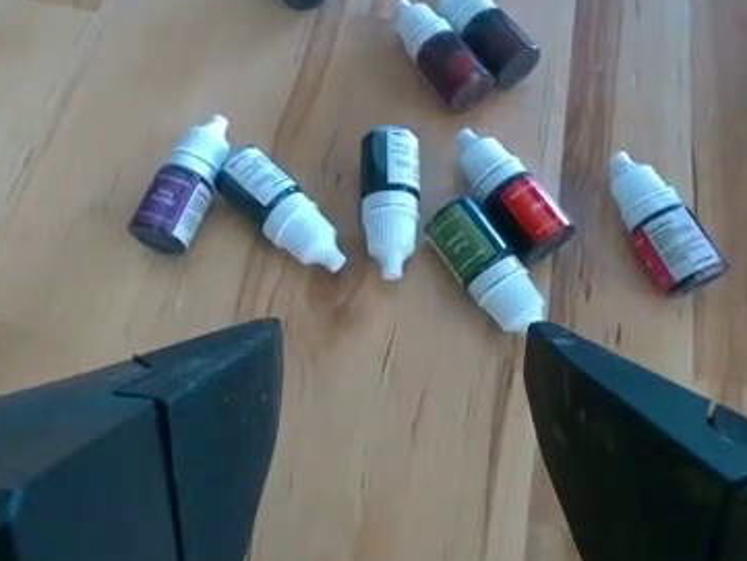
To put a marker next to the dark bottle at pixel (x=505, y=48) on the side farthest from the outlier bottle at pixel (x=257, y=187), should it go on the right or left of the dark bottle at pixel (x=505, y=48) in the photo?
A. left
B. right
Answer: B.
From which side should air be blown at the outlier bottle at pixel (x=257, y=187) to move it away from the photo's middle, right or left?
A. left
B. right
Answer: B.
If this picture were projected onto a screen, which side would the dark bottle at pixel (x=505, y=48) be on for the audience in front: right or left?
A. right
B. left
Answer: A.
